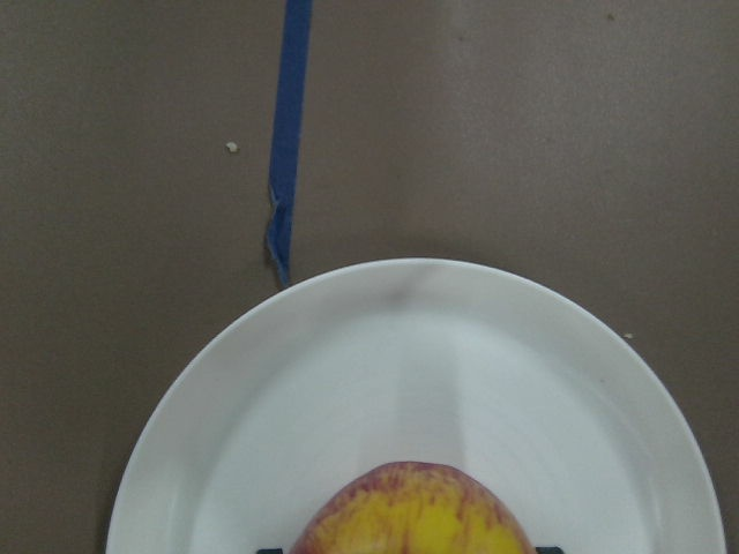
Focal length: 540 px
Query: Okay, pixel x=198, y=88 versus pixel x=168, y=431: which one's closer to the camera?
Result: Pixel x=168, y=431.
Query: Okay, pixel x=185, y=147 versus pixel x=628, y=531: which one's closer to the camera?
Result: Pixel x=628, y=531.
Query: How far is pixel x=193, y=241 from me, looking through this camera? Roughly is fine.
Result: 205 millimeters.
Query: How far apart, point to point, are pixel x=188, y=307 and pixel x=198, y=88? Roughly is fine.
Result: 87 millimeters.
